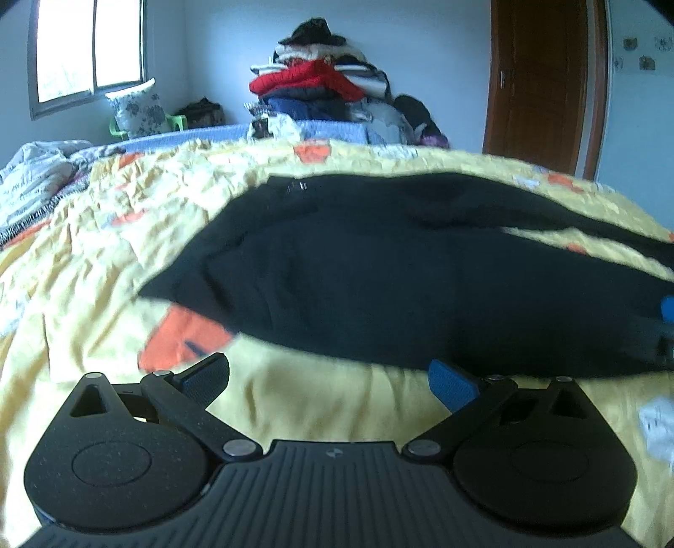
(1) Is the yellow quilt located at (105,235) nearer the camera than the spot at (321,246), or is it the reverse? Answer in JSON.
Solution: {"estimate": "spot at (321,246)"}
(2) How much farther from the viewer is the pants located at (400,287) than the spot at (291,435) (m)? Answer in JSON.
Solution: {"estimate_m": 0.076}
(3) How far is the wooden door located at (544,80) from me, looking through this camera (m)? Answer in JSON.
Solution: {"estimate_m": 1.660}
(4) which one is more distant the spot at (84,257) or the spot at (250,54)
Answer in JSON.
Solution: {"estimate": "spot at (250,54)"}
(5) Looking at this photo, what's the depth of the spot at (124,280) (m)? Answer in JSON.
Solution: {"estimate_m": 0.245}
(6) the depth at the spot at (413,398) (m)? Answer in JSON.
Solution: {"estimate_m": 0.161}
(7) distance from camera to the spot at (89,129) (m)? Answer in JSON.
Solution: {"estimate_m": 1.478}
